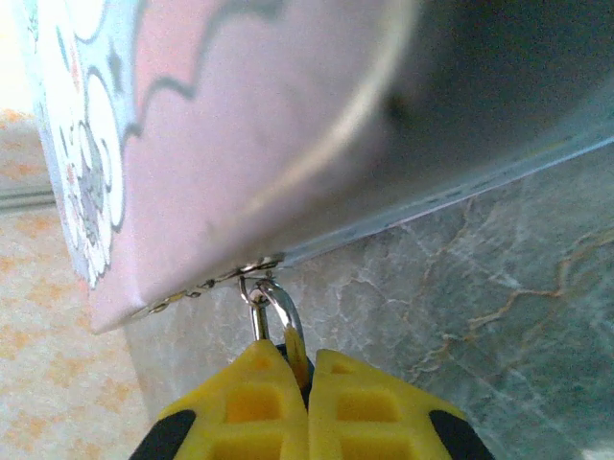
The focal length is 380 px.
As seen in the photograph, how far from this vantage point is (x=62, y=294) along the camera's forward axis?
26.99 inches

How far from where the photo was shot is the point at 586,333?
7.4cm

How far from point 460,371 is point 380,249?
40 millimetres

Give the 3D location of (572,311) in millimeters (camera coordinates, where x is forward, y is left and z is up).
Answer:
(76, -53, -17)

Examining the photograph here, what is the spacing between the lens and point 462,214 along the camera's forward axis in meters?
0.09

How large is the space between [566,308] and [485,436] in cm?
4.4

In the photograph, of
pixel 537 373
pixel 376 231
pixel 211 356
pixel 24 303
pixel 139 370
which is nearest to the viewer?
pixel 537 373

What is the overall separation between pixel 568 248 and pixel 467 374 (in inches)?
1.72

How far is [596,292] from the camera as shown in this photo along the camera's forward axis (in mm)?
72

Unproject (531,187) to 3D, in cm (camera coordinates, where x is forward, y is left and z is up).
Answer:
(7.7, -4.6, 0.8)

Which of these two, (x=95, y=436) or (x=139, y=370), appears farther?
(x=95, y=436)

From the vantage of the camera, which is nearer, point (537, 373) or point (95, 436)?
point (537, 373)

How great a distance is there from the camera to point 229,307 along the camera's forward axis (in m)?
0.22

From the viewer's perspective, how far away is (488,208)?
0.09 meters

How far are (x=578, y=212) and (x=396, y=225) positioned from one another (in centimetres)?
4.6

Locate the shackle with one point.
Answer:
(270,302)

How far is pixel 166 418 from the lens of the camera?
0.06 metres

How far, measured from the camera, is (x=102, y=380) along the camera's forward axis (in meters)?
0.65
